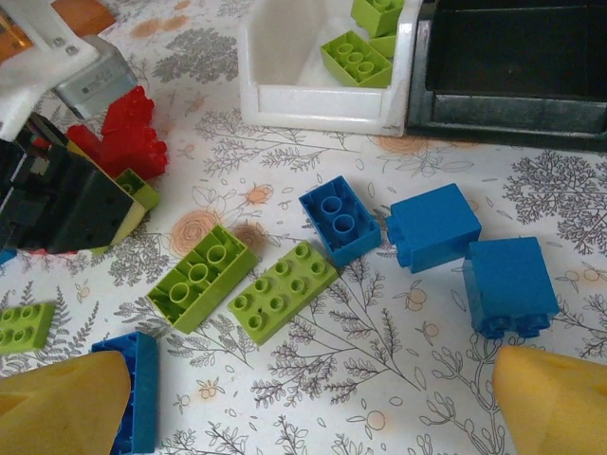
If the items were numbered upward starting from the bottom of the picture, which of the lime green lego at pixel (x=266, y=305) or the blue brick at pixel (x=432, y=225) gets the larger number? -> The blue brick.
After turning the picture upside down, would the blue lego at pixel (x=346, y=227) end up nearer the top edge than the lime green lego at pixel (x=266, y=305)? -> No.
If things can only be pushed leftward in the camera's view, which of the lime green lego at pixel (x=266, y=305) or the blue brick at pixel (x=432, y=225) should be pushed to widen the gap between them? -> The lime green lego.
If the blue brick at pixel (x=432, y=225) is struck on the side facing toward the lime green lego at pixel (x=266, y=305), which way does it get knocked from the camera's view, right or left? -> Right.
